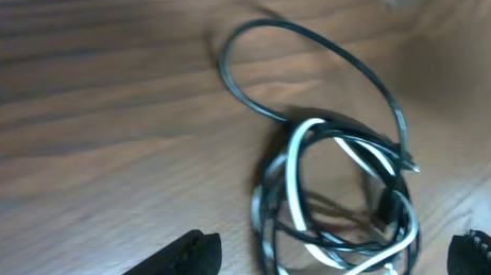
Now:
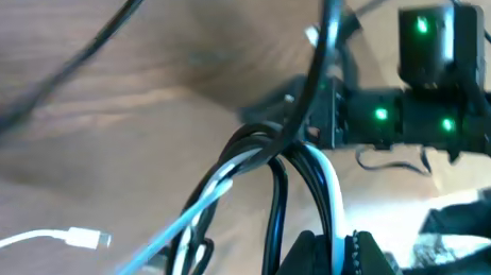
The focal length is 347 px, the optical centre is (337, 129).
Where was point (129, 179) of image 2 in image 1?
[314, 182]
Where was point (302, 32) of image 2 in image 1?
out of view
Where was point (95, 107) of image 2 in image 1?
[274, 72]
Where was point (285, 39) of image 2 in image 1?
out of view
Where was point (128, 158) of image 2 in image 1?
[312, 150]
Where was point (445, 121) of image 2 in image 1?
out of view
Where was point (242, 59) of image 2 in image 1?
[442, 0]
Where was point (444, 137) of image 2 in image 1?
out of view
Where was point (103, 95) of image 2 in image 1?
[284, 52]
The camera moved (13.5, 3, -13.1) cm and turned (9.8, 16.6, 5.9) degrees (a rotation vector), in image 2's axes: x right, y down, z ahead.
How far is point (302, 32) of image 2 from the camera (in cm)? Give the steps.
Same point in image 1: out of view, so can't triangulate
Depth ≈ 68.8 cm
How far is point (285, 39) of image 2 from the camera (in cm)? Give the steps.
Same point in image 1: out of view, so can't triangulate
Depth ≈ 63.5 cm
